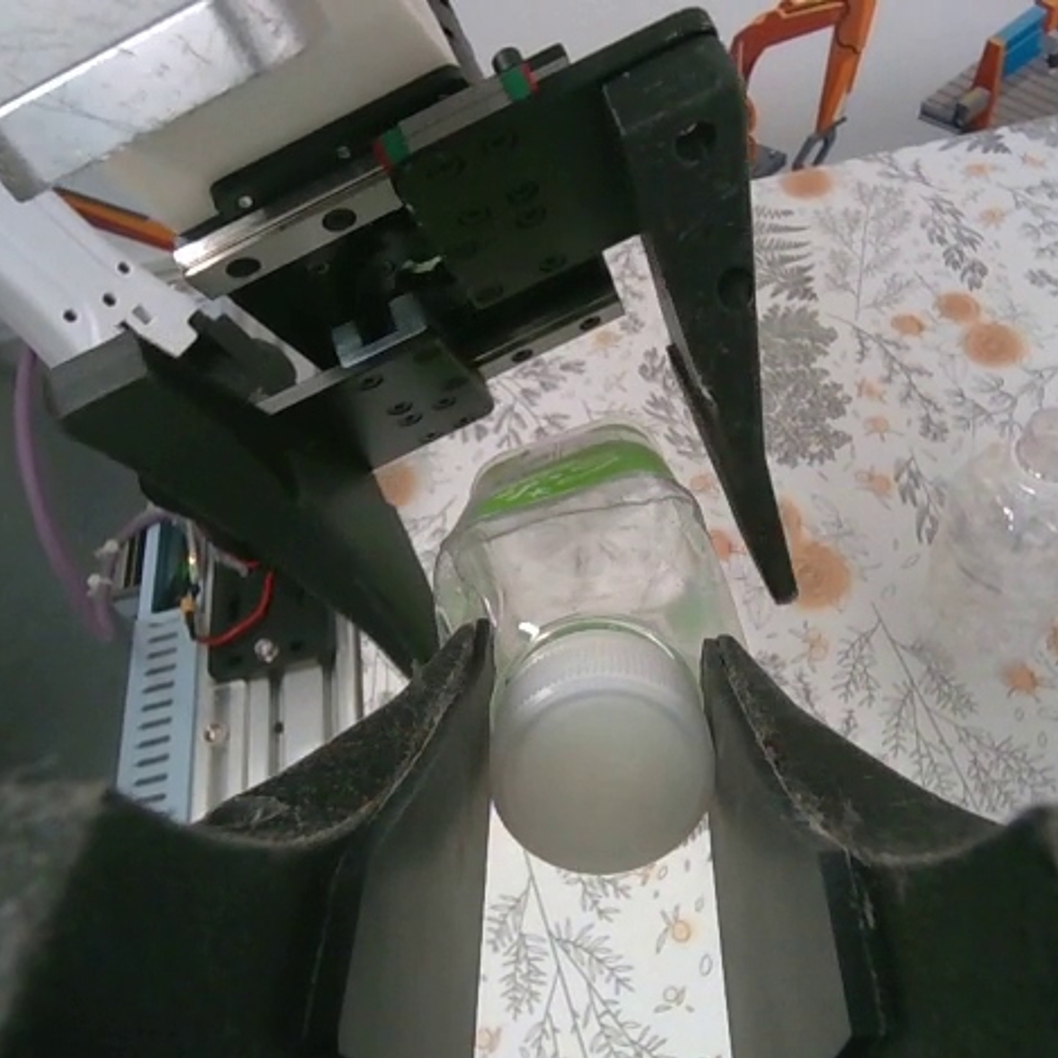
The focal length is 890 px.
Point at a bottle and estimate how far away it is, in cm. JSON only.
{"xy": [1025, 529], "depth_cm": 35.9}
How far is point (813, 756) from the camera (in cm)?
9.2
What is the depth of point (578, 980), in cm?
39.2
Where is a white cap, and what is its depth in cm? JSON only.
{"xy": [603, 761], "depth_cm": 12.9}
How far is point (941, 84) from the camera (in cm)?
75.8
